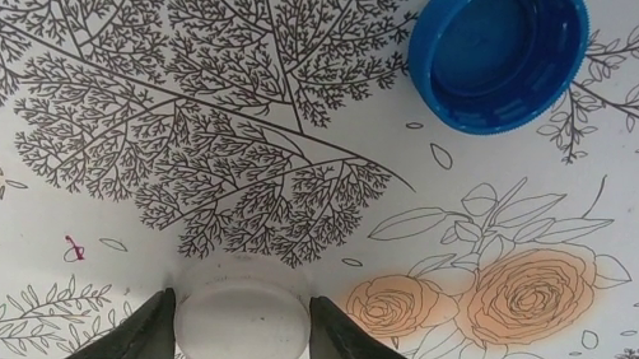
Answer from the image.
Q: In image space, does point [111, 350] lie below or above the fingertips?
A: below
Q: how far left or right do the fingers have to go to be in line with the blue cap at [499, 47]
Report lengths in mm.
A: 55 right
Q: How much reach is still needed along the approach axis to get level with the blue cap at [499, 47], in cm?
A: 1.7
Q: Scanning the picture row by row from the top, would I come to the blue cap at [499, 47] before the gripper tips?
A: yes
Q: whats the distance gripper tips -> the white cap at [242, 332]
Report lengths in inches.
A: 0.4
